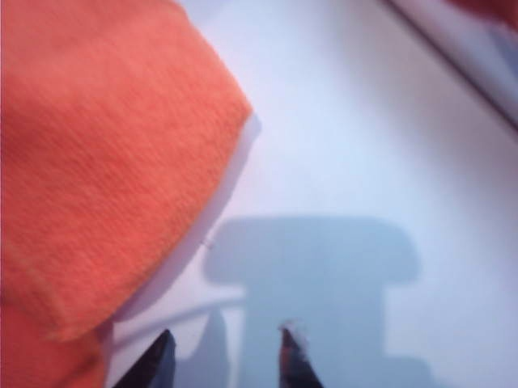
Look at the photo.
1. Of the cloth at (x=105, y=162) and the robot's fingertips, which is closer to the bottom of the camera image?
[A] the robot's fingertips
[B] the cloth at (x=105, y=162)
A
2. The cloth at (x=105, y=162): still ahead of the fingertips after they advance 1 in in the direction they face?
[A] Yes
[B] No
A
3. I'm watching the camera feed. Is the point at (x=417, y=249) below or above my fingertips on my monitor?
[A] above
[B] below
A
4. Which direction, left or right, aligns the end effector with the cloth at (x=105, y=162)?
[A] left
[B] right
A
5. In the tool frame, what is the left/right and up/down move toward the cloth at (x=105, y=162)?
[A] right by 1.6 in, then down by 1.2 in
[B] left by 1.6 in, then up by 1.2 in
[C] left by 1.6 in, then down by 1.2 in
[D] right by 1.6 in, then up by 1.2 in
B
